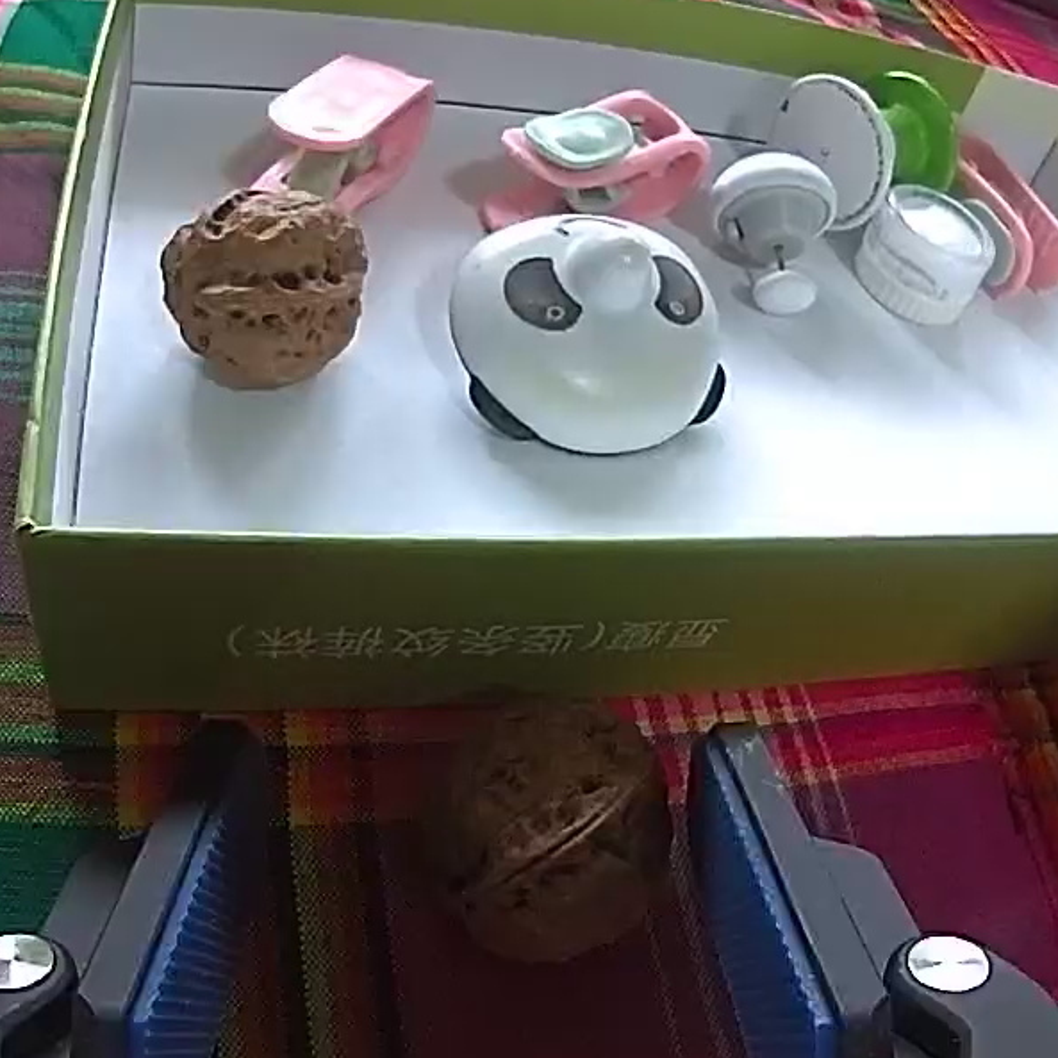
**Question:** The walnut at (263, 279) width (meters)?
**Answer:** 0.029 metres

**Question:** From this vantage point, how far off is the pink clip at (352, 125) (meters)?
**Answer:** 0.176 metres

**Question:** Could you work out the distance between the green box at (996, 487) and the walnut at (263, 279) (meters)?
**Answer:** 0.138 metres

